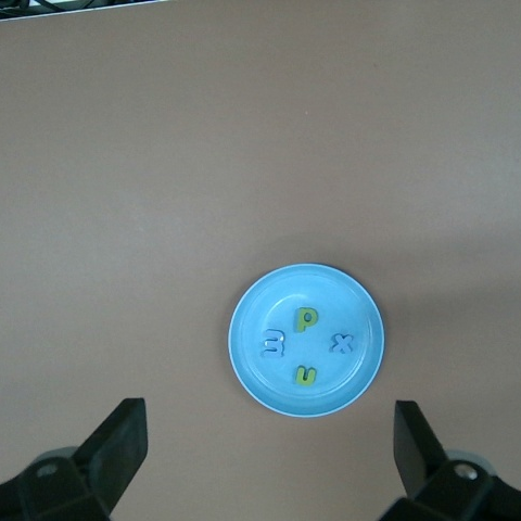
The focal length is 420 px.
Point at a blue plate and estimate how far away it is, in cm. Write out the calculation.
Position in the image: (306, 337)
Edge pixels: (229, 340), (383, 340)
Span in the image = 383 − 229 = 154 px
Actual span ≈ 19.9 cm
Distance from the camera = focal length × actual span ÷ span in the image = 420 × 19.9 ÷ 154 = 54.3 cm
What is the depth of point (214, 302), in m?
0.561
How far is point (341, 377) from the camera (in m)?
0.565
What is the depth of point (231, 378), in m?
0.566
